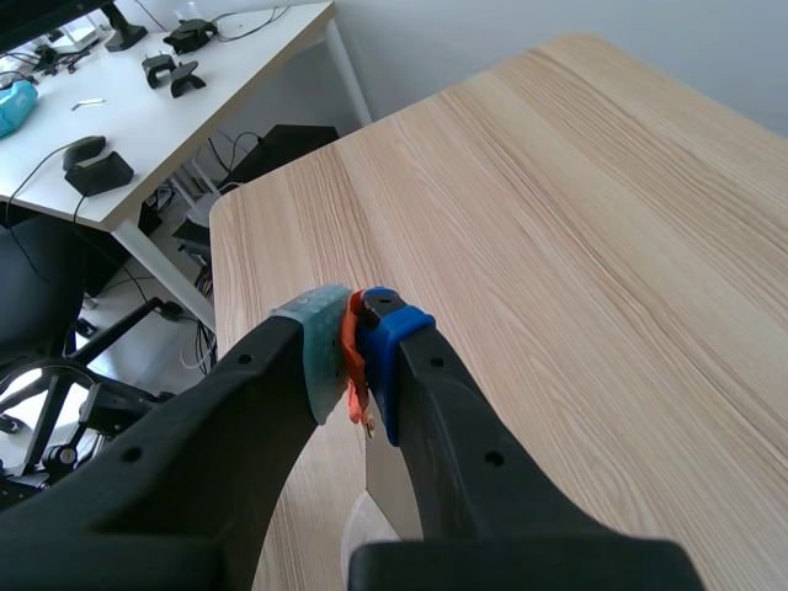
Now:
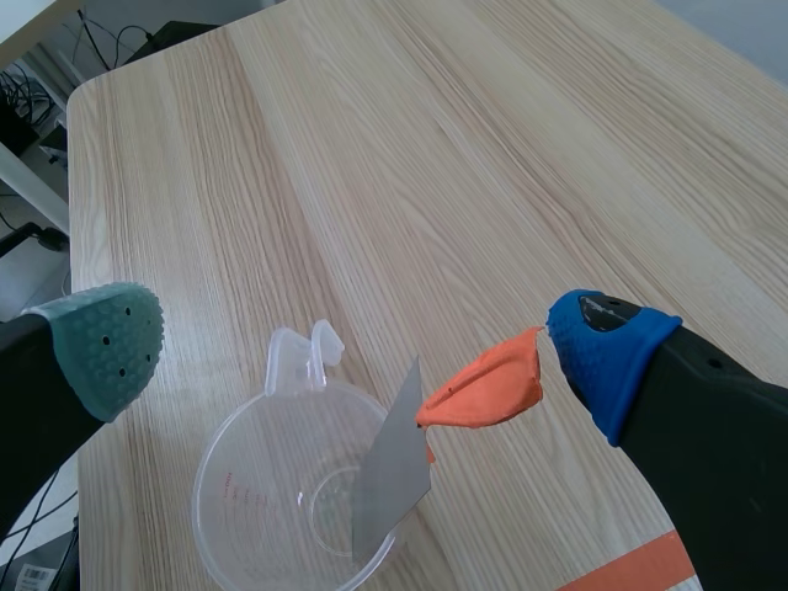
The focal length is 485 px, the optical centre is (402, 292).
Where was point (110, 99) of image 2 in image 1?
[243, 211]
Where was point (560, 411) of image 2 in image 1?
[646, 494]
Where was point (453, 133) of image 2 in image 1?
[535, 234]
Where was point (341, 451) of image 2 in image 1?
hidden
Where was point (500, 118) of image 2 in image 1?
[577, 219]
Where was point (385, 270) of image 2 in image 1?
[481, 360]
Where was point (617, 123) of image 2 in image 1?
[687, 221]
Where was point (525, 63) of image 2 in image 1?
[597, 167]
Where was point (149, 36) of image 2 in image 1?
[260, 139]
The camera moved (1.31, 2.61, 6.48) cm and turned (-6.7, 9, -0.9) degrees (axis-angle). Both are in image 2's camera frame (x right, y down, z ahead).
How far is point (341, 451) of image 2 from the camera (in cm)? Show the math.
Match in image 1: hidden, so can't triangulate
Depth: about 29.5 cm
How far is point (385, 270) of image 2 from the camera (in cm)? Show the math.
Match in image 1: (481, 360)
Lens distortion: small
Corrected for the turn = (481, 360) rotated by (6.7, -9, 0.9) degrees = (403, 303)
Disparity in y = 303 - 270 = 33 px
Pixels from centre = 303 - 292 = 11 px
Depth = (focal length * move down - pixels from centre * move ahead) / disparity = (485 * 2.61 - 11 * 6.48) / 33 = (1265.85 - 71.28) / 33 = 1194.57 / 33 = 36.2 cm
